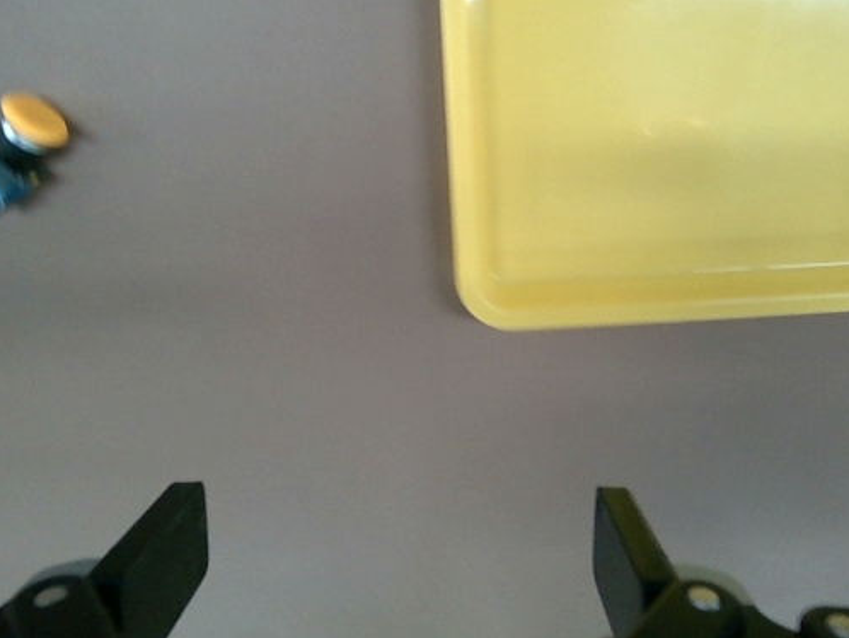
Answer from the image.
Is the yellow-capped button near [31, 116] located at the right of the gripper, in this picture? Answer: No.
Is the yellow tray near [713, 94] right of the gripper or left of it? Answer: Right.
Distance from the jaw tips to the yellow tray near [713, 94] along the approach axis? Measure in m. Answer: Approximately 0.286 meters.
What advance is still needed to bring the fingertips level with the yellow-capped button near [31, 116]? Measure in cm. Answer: Approximately 27.0 centimeters.
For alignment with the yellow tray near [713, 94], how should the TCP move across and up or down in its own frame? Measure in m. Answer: Right 0.187 meters, then up 0.137 meters.
